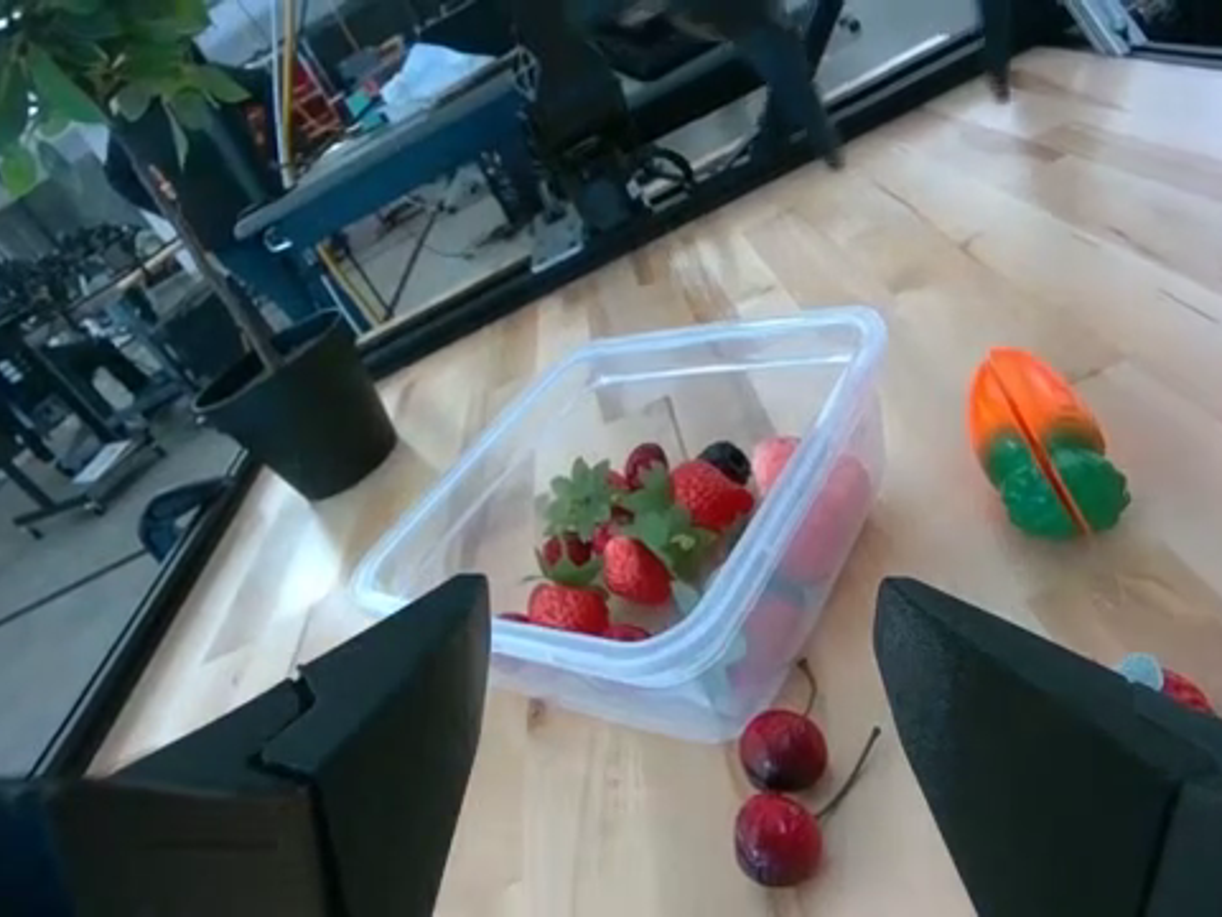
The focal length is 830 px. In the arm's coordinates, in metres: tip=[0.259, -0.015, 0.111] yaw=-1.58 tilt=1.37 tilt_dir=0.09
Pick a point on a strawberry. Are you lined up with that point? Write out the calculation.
Strawberry: pixel (566, 607)
Where the gripper would land, going straight down: below the image
Error right in the image ≈ -0.079 m
Error up in the image ≈ 0.138 m
Image right, in the arm's axes = (cos(yaw), sin(yaw)) = (cos(-1.58), sin(-1.58)) = (-0.009, -1.000)
Image up, in the arm's axes = (-sin(yaw), cos(yaw)) = (1.000, -0.009)
Move = error right × image right + error up × image up = -0.079 × (-0.009, -1.000) + 0.138 × (1.000, -0.009) = (0.139, 0.078) m
Goal = tip + move = (0.259, -0.015) + (0.139, 0.078) = (0.398, 0.063) m
Distance to move = √(0.139² + 0.078²) = 0.159 m
Lined up (within 0.02 m)? 0.159 ≥ 0.02, so no
